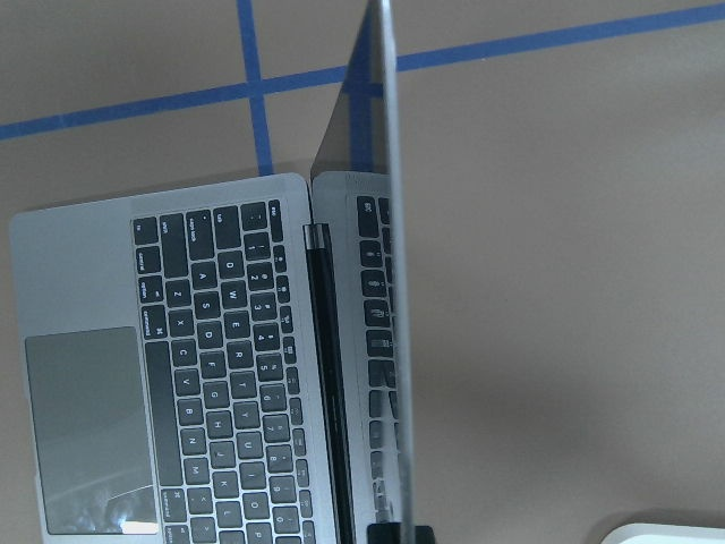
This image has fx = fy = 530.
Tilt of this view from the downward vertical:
5°
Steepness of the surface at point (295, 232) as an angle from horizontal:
2°
